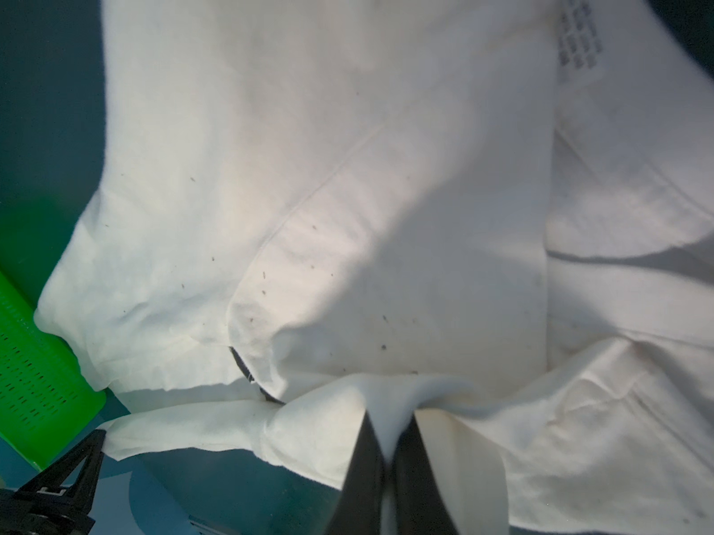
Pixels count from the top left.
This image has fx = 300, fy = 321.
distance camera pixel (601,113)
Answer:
0.073m
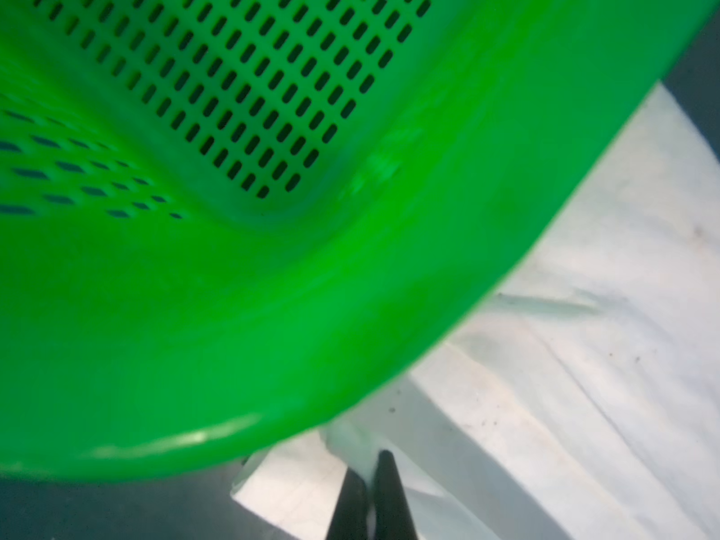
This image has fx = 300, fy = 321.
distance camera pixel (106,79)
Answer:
0.124m
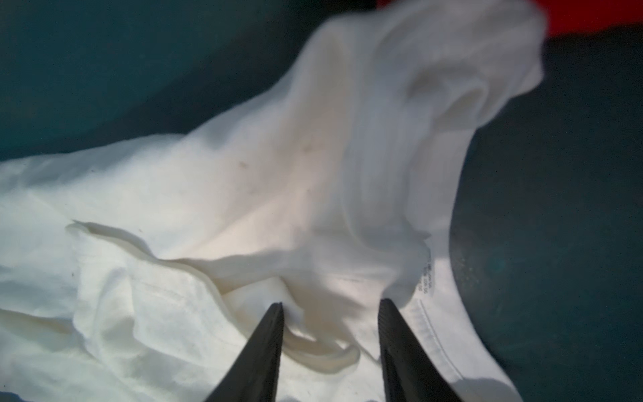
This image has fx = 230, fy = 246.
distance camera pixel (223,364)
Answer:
0.128m
